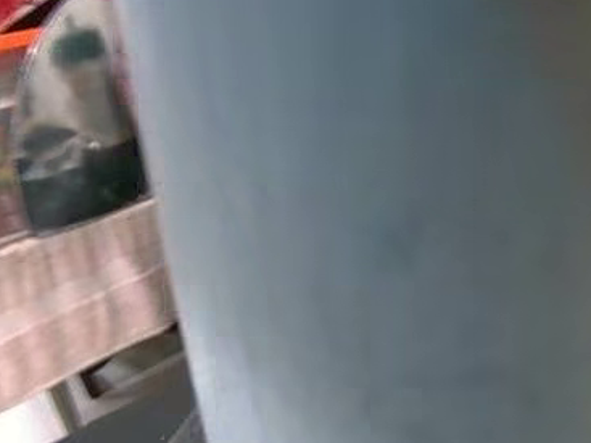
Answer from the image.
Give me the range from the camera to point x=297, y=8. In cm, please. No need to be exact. ~4 cm.
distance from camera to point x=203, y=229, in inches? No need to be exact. ~2 in.
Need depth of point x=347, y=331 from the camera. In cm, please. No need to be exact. ~5 cm.
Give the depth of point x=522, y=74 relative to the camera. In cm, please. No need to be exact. ~4 cm.
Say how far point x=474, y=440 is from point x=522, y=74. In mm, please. ~28 mm.
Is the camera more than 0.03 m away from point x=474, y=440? Yes.
